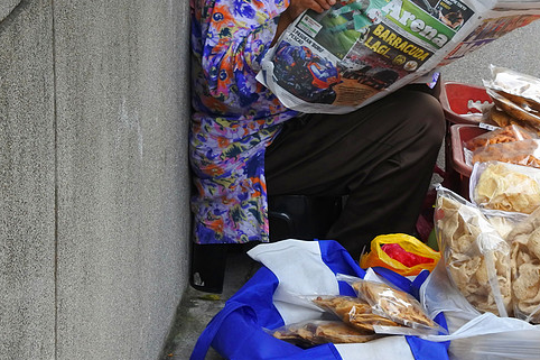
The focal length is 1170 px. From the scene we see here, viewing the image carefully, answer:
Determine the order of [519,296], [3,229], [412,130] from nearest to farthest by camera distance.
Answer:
[3,229], [519,296], [412,130]

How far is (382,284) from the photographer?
296 cm

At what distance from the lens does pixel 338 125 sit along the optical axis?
3.27 meters

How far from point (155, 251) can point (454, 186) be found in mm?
985

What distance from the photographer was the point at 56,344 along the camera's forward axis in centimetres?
196

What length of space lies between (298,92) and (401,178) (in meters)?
0.56

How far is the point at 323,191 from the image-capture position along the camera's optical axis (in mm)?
3367

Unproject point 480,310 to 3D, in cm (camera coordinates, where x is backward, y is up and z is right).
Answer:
(-284, -31, 51)

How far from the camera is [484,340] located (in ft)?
9.00

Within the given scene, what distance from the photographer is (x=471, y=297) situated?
2.85m

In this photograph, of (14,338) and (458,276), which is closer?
(14,338)

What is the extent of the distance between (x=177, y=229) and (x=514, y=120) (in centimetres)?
102

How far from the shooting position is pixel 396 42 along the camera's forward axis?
8.98 feet

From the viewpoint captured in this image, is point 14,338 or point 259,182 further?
point 259,182

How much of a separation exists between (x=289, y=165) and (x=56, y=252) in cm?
146

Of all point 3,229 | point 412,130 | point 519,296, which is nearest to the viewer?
point 3,229

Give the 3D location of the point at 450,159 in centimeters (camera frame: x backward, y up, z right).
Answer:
(-336, 6, 52)

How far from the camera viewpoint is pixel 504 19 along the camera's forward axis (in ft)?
9.28

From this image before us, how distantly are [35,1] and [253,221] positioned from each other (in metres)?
1.61

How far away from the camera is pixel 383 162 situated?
3.31 metres

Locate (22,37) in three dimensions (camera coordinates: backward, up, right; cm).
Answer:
(-166, 20, -35)

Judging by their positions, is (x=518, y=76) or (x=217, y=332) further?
(x=518, y=76)

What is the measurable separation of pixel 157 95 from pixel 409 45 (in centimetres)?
60
